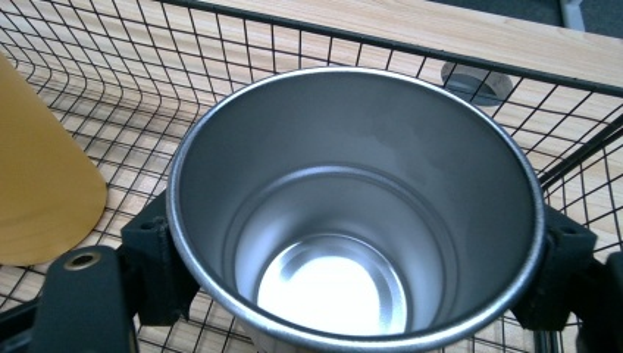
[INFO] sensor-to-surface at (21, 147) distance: 11.1 cm
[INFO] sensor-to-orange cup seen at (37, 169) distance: 11.9 cm
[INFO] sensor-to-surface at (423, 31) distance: 25.0 cm
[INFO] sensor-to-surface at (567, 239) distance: 6.3 cm
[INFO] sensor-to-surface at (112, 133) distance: 19.0 cm
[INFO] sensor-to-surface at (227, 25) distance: 24.5 cm
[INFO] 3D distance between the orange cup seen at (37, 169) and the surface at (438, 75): 23.2 cm
